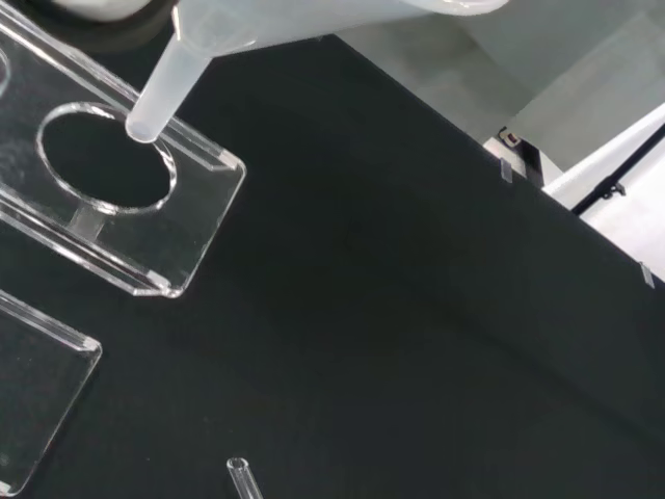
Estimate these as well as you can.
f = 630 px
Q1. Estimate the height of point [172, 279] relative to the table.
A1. 18.6 cm

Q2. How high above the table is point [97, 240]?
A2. 18.4 cm

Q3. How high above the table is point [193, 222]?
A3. 18.5 cm

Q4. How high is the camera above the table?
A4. 34.5 cm

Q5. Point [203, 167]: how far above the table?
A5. 18.4 cm

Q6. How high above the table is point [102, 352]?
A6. 0.0 cm

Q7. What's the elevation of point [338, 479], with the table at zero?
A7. 0.0 cm

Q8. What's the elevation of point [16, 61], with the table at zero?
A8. 18.5 cm

